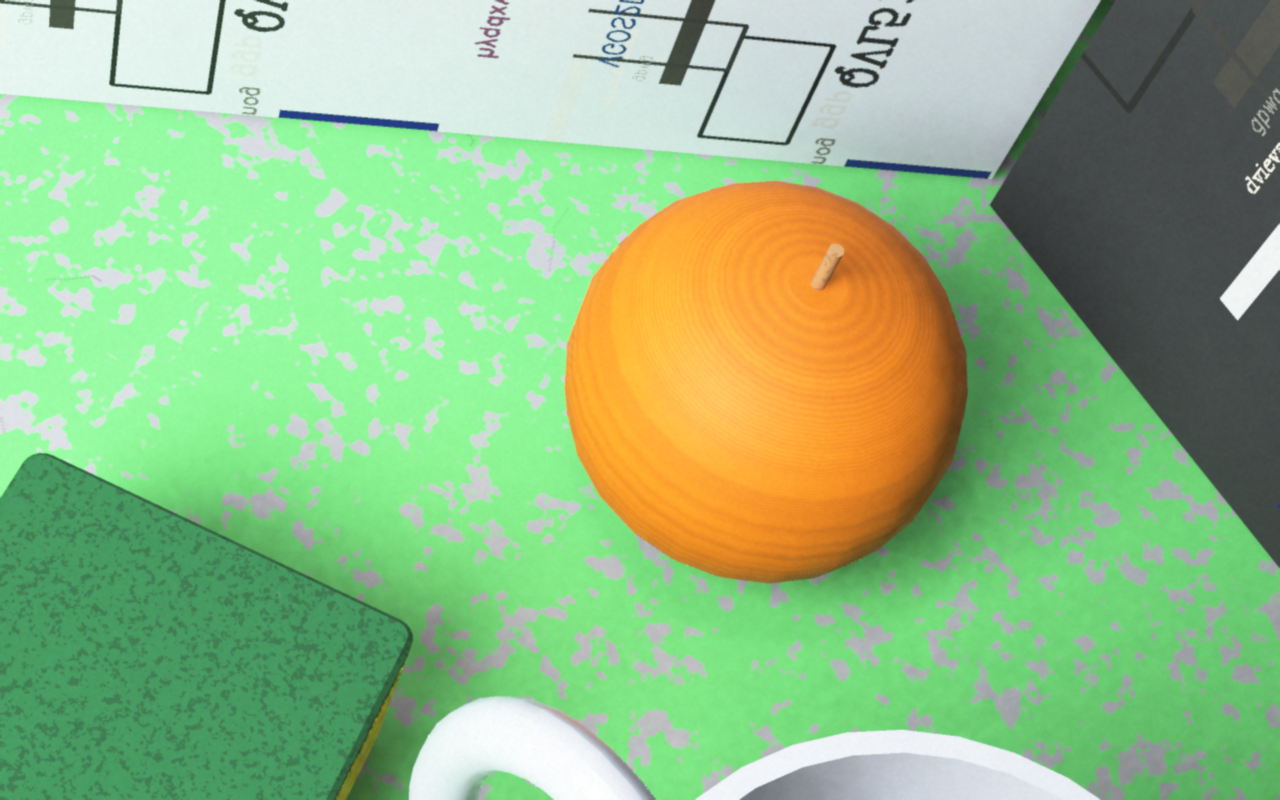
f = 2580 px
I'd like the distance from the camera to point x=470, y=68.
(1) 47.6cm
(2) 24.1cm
1
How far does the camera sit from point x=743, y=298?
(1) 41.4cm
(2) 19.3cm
1
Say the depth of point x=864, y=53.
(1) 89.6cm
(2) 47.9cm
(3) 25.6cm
2
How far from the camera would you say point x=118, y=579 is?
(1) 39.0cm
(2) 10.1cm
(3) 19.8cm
1
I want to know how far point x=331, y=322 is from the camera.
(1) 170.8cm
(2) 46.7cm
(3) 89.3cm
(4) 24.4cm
2
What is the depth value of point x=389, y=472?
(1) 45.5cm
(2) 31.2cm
1
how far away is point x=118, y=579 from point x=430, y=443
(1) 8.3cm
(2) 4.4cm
1
